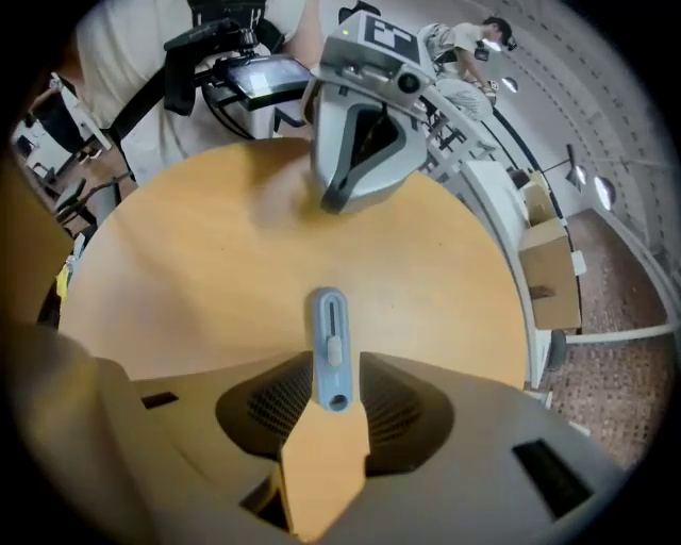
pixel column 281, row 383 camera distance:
69 millimetres
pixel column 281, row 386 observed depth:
69 millimetres
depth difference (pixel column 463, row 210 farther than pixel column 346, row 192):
182 millimetres
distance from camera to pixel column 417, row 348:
170 millimetres
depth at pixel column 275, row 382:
67 millimetres
